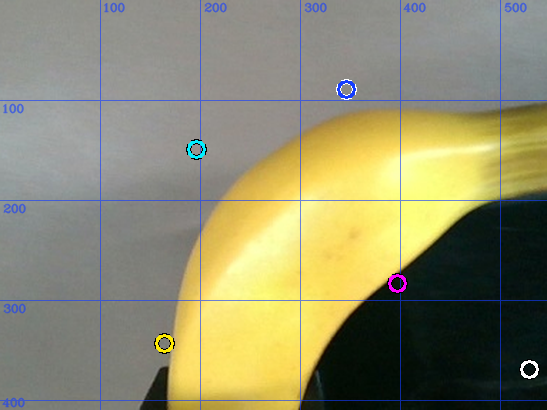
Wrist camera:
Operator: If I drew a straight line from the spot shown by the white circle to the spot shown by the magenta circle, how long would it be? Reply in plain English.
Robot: About 8.8 cm, straight-line.
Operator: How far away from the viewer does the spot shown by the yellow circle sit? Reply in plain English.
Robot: About 32.1 cm from the camera.
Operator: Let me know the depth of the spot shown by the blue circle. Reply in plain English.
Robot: Approximately 29.4 cm.
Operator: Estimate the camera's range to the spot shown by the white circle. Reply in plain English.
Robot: 30.1 cm.
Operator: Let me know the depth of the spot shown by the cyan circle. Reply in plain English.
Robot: Looks like 30.2 cm.
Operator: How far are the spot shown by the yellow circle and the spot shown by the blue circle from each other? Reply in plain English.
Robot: It's about 17.6 cm.
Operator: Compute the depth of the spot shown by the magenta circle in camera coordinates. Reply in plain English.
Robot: I'd estimate 29.6 cm.
